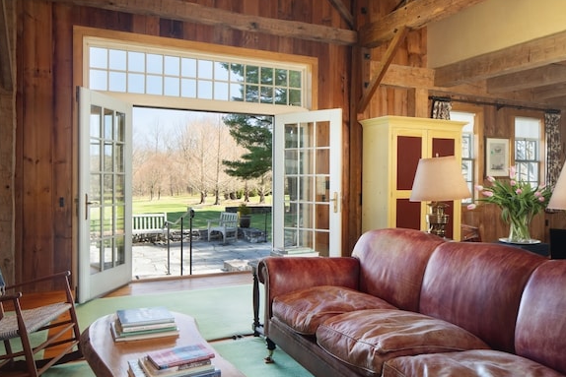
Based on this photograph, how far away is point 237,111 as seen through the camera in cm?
522

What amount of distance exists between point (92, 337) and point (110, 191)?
9.09 ft

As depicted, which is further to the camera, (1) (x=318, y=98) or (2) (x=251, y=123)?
(2) (x=251, y=123)

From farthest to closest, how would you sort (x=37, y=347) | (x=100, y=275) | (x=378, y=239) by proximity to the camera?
(x=100, y=275) → (x=378, y=239) → (x=37, y=347)

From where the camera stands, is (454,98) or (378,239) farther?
(454,98)

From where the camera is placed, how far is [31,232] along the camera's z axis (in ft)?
13.8

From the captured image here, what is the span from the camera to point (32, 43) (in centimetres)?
418

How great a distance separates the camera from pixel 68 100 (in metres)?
4.32

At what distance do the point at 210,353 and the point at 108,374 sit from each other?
14.8 inches

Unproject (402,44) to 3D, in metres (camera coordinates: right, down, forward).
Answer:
(1.67, -2.01, 6.14)

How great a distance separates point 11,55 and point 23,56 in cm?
25

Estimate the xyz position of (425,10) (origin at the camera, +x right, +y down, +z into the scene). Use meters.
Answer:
(1.47, -1.84, 4.55)

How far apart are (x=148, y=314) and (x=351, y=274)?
4.54 feet

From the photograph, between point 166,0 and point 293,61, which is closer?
point 166,0

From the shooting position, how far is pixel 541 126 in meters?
7.90

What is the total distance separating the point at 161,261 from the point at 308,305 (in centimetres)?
621

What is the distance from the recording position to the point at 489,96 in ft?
23.5

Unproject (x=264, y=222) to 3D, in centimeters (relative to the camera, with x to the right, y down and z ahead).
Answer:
(-50, 94, 1193)

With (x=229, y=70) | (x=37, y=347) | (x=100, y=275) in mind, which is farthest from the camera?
(x=229, y=70)

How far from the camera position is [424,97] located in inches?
244

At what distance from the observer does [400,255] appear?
263 cm

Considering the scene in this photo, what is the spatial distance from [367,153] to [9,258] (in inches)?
163

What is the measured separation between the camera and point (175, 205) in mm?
12045
